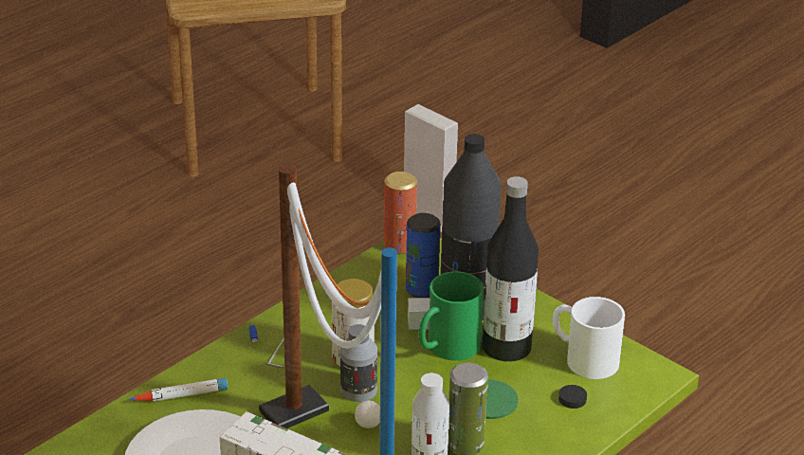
From where the picture was taken, point <216, 13> is about 411 centimetres away.
Along the camera's viewing axis, point <209, 338> is 379 centimetres out.
In this image, the depth of the can at <467, 409> is roughly 233 centimetres.
The distance separating the mug at <453, 317> and the can at <467, 409> is roughly 22 centimetres.
The image puts the bottle at <430, 418> at a depth of 232 centimetres.
